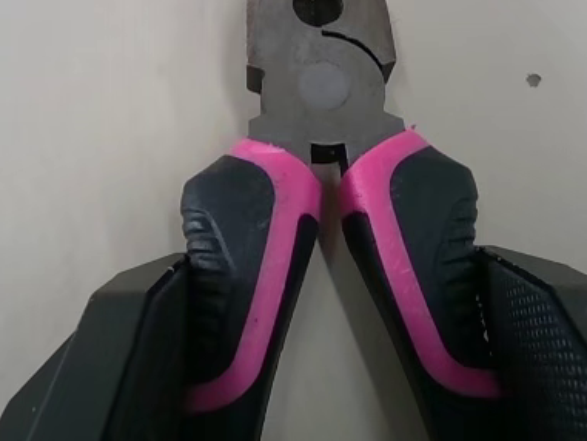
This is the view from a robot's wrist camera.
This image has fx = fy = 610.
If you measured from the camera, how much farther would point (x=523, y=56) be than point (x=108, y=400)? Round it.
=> About 0.07 m.
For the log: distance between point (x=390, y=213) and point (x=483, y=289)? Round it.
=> About 0.02 m.
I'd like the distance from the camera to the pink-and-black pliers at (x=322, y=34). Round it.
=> About 0.11 m.
